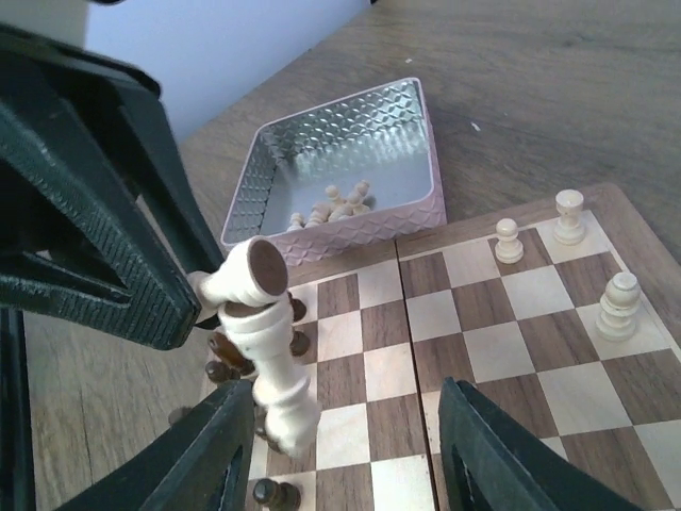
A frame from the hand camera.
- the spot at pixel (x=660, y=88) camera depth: 33.1 cm
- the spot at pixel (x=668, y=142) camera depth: 29.4 cm
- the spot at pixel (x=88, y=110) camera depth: 12.0 cm
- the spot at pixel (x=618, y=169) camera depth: 29.5 cm
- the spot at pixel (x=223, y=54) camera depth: 65.1 cm
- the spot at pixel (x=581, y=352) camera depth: 20.2 cm
